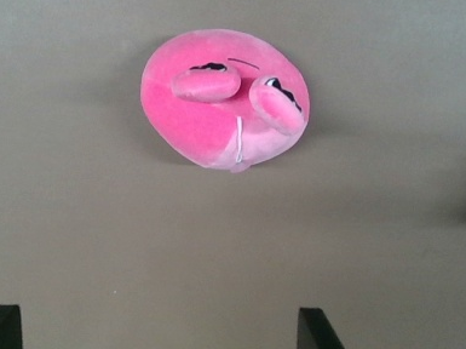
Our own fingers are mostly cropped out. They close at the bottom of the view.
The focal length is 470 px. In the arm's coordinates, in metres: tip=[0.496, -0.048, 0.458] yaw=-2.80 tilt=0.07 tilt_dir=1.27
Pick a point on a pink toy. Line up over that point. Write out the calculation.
Pink toy: pixel (223, 98)
Going straight down, the gripper lands at: (196, 159)
Offset right in the image ~ 0.030 m
Offset up in the image ~ 0.078 m
Image right, in the arm's axes = (cos(yaw), sin(yaw)) = (cos(-2.80), sin(-2.80)) = (-0.942, -0.335)
Image up, in the arm's axes = (-sin(yaw), cos(yaw)) = (0.335, -0.942)
Move = offset right * image right + offset up * image up = 0.030 * (-0.942, -0.335) + 0.078 * (0.335, -0.942) = (-0.002, -0.084) m
Goal = tip + move = (0.496, -0.048) + (-0.002, -0.084) = (0.494, -0.132) m
Length of the move = sqrt((-0.002)**2 + (-0.084)**2) = 0.084 m
Lined up before moving (within 0.02 m)? 0.084 >= 0.02, so no
